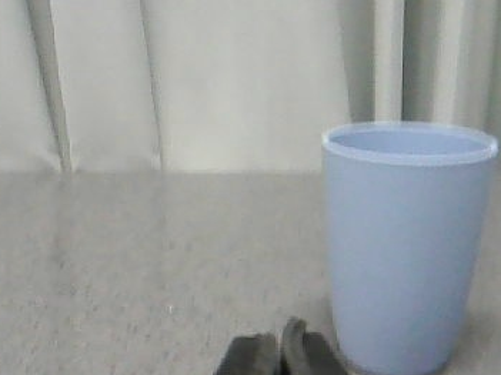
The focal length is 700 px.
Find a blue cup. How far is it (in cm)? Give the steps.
Pixel: (407, 245)
Edge pixels: (329, 250), (478, 250)
Size in the image = 478 - 329 = 149 px
True size ≈ 6.7 cm
Depth = focal length · true size / size in the image = 700 · 6.7 / 149 = 31.5 cm
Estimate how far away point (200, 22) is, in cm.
65.8
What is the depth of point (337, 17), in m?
0.654
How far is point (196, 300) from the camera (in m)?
0.409
